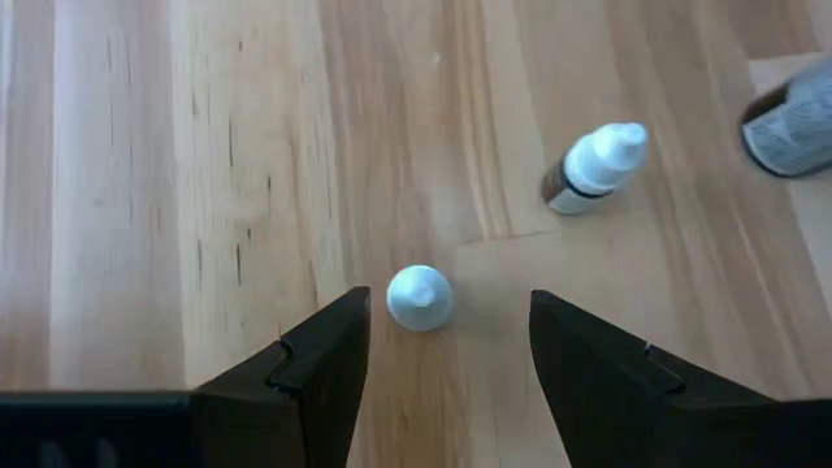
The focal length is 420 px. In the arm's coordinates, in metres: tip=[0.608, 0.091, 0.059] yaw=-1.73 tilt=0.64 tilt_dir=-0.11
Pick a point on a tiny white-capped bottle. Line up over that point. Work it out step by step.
Tiny white-capped bottle: pixel (419, 298)
Going straight down, the gripper lands at: (453, 323)
Gap right in the picture ≈ -0.010 m
Gap up in the picture ≈ 0.001 m
Picture right, in the arm's axes = (cos(yaw), sin(yaw)) = (cos(-1.73), sin(-1.73)) = (-0.159, -0.987)
Picture up, in the arm's axes = (-sin(yaw), cos(yaw)) = (0.987, -0.159)
Move = gap right × picture right + gap up × picture up = -0.010 × (-0.159, -0.987) + 0.001 × (0.987, -0.159) = (0.003, 0.010) m
Goal = tip + move = (0.608, 0.091) + (0.003, 0.010) = (0.611, 0.101) m
Length of the move = √(0.003² + 0.010²) = 0.010 m
Already lined up (within 0.02 m)? 0.010 < 0.02, so yes
